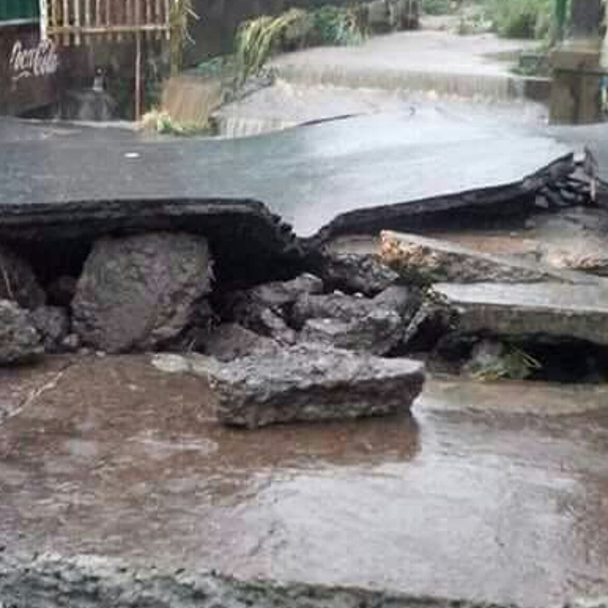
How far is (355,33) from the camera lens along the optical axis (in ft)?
50.2

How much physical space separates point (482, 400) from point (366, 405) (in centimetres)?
45

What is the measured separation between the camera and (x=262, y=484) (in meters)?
3.06

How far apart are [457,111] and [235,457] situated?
758 cm

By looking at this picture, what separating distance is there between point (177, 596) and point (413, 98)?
9.55 meters

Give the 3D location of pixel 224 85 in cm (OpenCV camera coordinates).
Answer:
(-70, -192, 1169)

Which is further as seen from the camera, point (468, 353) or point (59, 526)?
point (468, 353)

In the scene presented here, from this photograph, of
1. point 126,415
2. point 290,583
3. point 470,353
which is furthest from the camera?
point 470,353

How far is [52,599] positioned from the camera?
2572 millimetres

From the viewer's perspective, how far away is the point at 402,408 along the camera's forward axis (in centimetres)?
361

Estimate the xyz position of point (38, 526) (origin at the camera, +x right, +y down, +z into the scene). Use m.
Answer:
(-0.56, 0.47, 2.77)

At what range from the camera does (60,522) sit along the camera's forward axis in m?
2.80

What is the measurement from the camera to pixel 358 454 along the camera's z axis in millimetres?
3299

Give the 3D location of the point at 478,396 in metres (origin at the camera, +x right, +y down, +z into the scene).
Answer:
(0.52, 0.28, 3.87)

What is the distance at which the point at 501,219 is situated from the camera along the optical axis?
568cm

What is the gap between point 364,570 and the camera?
2.55 meters

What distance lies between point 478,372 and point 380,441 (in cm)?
84

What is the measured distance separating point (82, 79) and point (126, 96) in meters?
0.59

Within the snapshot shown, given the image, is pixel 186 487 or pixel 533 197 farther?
pixel 533 197

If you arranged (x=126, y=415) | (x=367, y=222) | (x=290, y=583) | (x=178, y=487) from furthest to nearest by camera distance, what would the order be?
1. (x=367, y=222)
2. (x=126, y=415)
3. (x=178, y=487)
4. (x=290, y=583)

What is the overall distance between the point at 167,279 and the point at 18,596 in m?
1.80

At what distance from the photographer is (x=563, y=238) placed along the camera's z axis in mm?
5474

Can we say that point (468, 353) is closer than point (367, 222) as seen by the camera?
Yes
